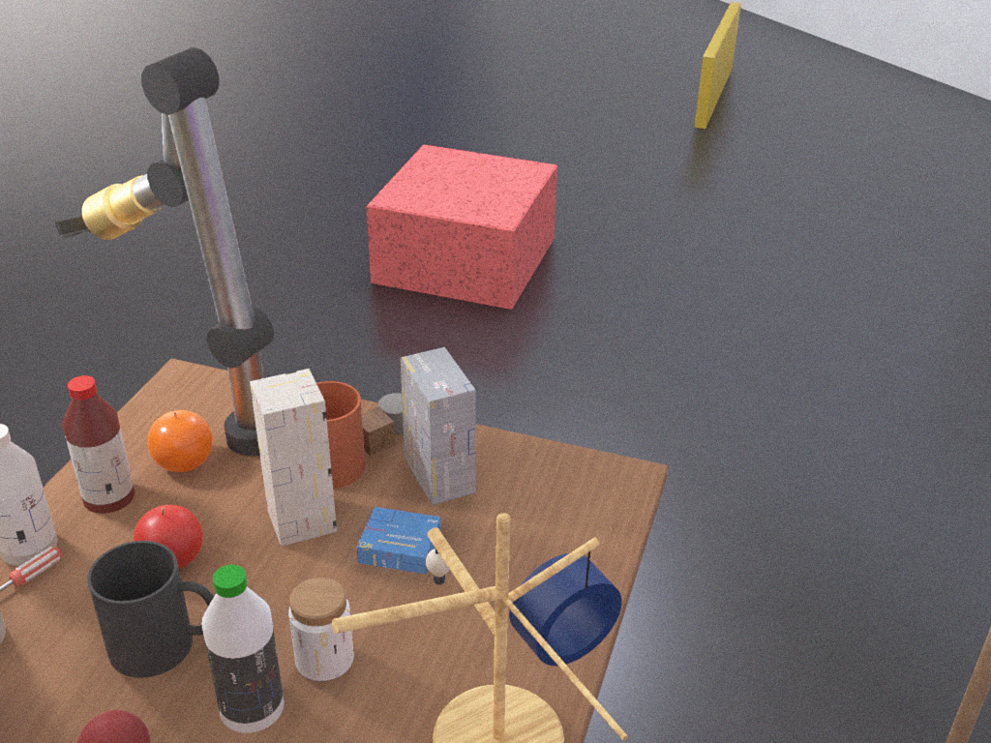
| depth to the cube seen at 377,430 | 4.8ft |
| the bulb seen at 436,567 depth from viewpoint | 3.7ft |
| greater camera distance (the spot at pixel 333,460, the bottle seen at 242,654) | The spot at pixel 333,460 |
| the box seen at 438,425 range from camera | 4.4ft |
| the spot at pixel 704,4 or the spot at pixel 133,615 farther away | The spot at pixel 704,4 |
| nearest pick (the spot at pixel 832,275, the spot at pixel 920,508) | The spot at pixel 920,508 |
